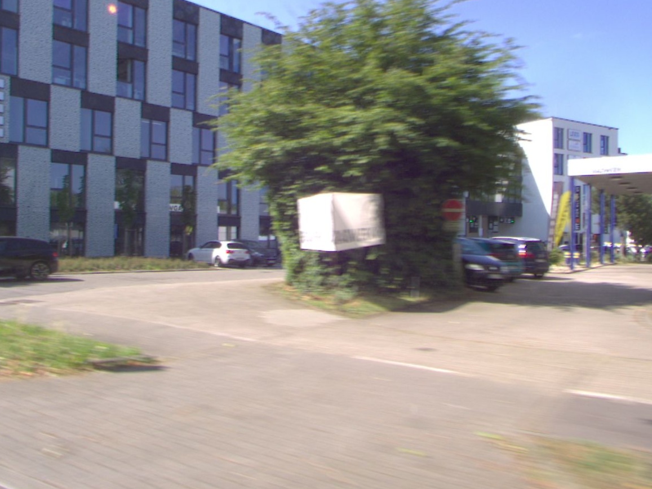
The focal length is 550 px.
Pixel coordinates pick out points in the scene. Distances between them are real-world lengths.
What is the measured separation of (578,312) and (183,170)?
32.6m

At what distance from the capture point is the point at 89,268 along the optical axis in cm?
2360

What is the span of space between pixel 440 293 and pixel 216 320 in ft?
22.1

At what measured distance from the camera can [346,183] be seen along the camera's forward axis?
1498 cm

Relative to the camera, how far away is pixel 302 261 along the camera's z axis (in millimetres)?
15202

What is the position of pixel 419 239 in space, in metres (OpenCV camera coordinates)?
(2.70, -0.15, 16.03)

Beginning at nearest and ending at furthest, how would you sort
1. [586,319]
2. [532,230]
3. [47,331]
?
[47,331] → [586,319] → [532,230]

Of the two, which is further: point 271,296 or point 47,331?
point 271,296

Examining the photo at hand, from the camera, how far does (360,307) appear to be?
468 inches

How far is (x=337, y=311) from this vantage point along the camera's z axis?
11.6 metres

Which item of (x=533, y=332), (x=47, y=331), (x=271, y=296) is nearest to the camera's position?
(x=47, y=331)

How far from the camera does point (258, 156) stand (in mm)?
15363

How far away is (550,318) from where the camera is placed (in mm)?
11101

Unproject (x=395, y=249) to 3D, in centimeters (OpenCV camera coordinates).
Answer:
(189, 13, 1515)

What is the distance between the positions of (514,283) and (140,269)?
16034 mm

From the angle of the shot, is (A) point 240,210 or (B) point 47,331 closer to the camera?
(B) point 47,331

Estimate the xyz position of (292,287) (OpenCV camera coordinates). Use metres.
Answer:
(-0.98, 1.19, 16.08)

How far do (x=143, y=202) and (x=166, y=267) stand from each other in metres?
13.0

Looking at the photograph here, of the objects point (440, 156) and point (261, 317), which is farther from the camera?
point (440, 156)

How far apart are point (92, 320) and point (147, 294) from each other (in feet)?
14.7

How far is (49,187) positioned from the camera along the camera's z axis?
33.1m

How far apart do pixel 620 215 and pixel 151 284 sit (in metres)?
38.8

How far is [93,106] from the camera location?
35.0 m
